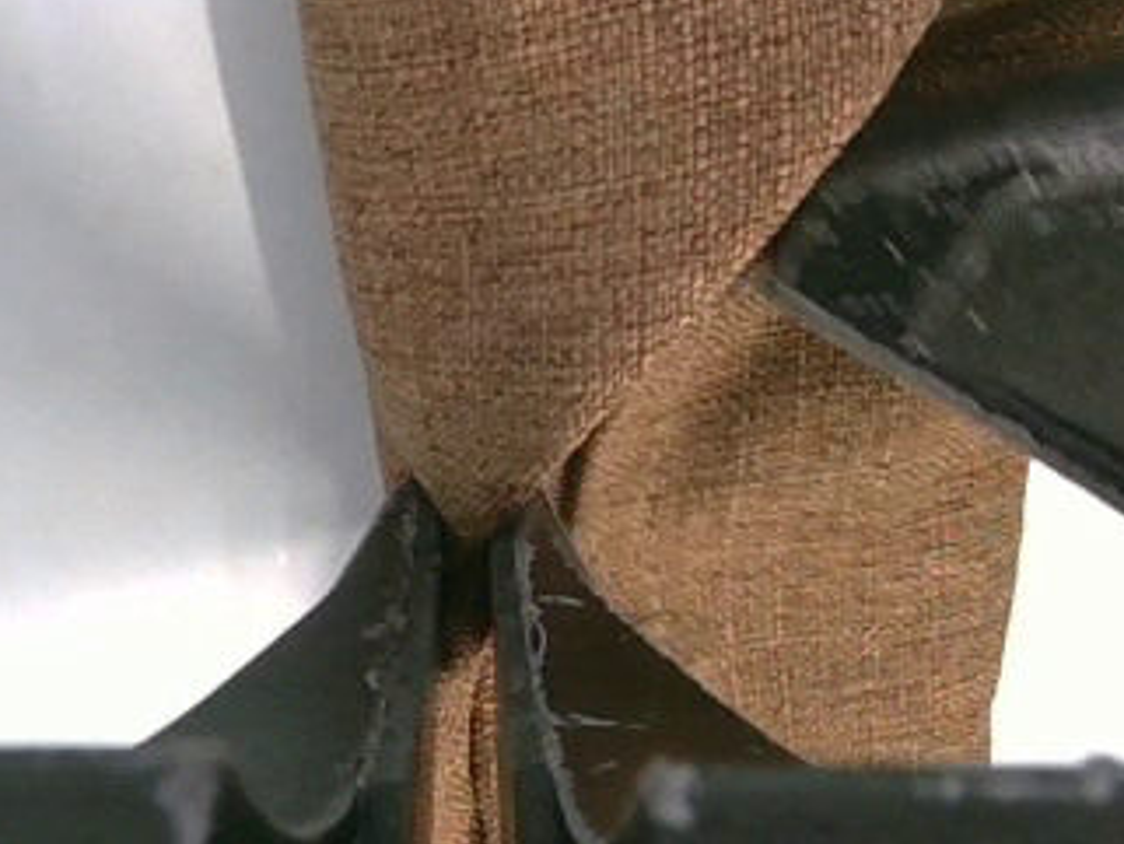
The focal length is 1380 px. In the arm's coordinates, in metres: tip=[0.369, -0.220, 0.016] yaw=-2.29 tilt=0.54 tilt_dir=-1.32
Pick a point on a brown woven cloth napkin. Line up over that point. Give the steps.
Brown woven cloth napkin: pixel (646, 134)
Where the gripper would land: (445, 487)
Offset right in the picture ~ 0.014 m
Offset up in the picture ~ 0.044 m
Picture right, in the arm's axes = (cos(yaw), sin(yaw)) = (cos(-2.29), sin(-2.29)) = (-0.659, -0.752)
Picture up, in the arm's axes = (-sin(yaw), cos(yaw)) = (0.752, -0.659)
Move = offset right * picture right + offset up * picture up = 0.014 * (-0.659, -0.752) + 0.044 * (0.752, -0.659) = (0.024, -0.040) m
Goal = tip + move = (0.369, -0.220) + (0.024, -0.040) = (0.393, -0.260) m
Distance to move = sqrt(0.024**2 + (-0.040)**2) = 0.047 m
Lined up before moving (within 0.02 m)? 0.047 >= 0.02, so no
